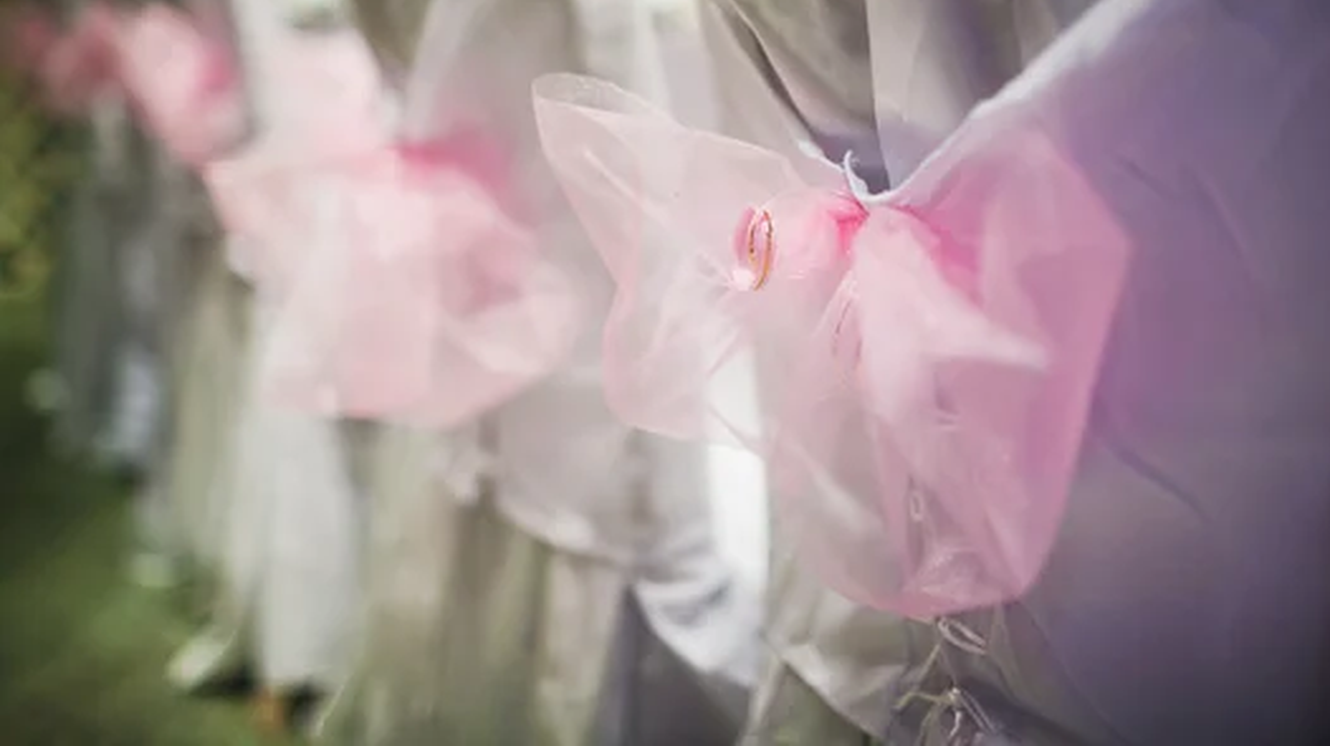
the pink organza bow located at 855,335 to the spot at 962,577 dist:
109 mm
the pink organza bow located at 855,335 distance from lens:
617 mm
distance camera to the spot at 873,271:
583 mm
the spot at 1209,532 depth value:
553 mm
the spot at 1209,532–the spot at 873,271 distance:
163 mm
